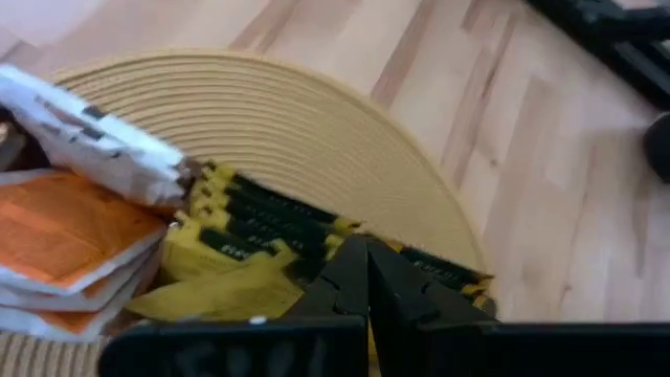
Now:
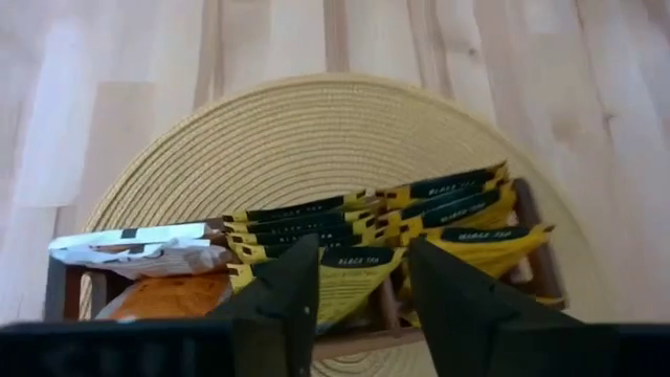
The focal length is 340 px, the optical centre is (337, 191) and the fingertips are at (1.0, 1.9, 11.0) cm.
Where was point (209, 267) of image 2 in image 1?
[148, 202]
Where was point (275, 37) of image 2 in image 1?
[343, 38]
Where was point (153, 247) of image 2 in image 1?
[111, 143]
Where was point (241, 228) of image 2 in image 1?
[218, 184]
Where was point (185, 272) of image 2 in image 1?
[118, 192]
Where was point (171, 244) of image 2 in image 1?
[133, 152]
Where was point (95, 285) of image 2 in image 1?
[8, 143]
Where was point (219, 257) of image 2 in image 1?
[168, 197]
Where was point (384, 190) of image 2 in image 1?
[376, 235]
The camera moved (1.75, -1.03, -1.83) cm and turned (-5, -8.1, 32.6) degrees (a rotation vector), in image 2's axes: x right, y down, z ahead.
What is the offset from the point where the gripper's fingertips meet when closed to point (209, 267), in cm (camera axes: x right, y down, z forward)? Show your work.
Same point in image 1: (148, 202)
Lens distortion: small
Without the rotation = (148, 202) rotated by (5, 8.1, -32.6) degrees = (231, 254)
Disparity in x = 231 - 209 = 22 px
Pixels from centre = 231 - 337 = -106 px
Depth = (focal length * move right - pixels from centre * move ahead) / disparity = (340 * 1.75 - (-106) * (-1.83)) / 22 = (595 - 193.98) / 22 = 401.02 / 22 = 18.2 cm
Right of the camera = (x - centre x) * depth / focal length = (209 - 337) * 18.2 / 340 = -6.9 cm
Down from the camera = (y - centre y) * depth / focal length = (267 - 191) * 18.2 / 340 = 4.1 cm
Offset = (right, down, depth) - fingertips = (-6.9, 4.1, 18.2) - (1.0, 1.9, 11.0) = (-7.9, 2.2, 7.2) cm
Between the fingers? no
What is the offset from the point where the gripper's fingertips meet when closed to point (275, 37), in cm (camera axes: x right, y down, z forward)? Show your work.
Same point in image 1: (343, 38)
Lens distortion: small
Without the rotation = (343, 38) rotated by (5, 8.1, -32.6) degrees = (295, 12)
Disparity in y = 12 - 37 = -25 px
Pixels from centre = 12 - 191 = -179 px
Depth = (focal length * move down - pixels from centre * move ahead) / disparity = (340 * (-1.03) - (-179) * (-1.83)) / (-25) = (-350.2 - 327.57) / (-25) = -677.77 / (-25) = 27.1 cm
Right of the camera = (x - centre x) * depth / focal length = (275 - 337) * 27.1 / 340 = -4.9 cm
Down from the camera = (y - centre y) * depth / focal length = (37 - 191) * 27.1 / 340 = -12.3 cm
Offset = (right, down, depth) - fingertips = (-4.9, -12.3, 27.1) - (1.0, 1.9, 11.0) = (-5.9, -14.2, 16.1) cm
Between the fingers? no
